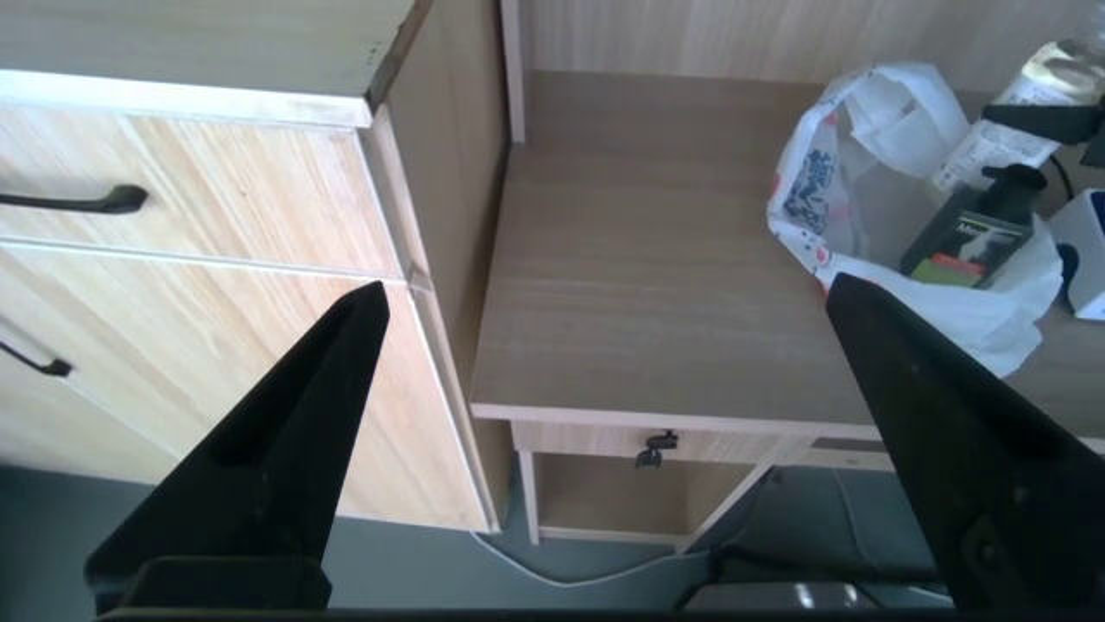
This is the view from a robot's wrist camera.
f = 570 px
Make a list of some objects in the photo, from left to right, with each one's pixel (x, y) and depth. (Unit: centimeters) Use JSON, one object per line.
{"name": "wooden drawer cabinet", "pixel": [182, 201], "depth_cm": 36.5}
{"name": "wooden drawer cabinet", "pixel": [707, 446], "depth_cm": 57.0}
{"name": "white plastic bag", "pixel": [848, 196], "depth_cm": 59.1}
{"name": "black bottle", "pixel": [966, 242], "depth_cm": 49.8}
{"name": "clear plastic bottle", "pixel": [1071, 71], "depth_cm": 43.0}

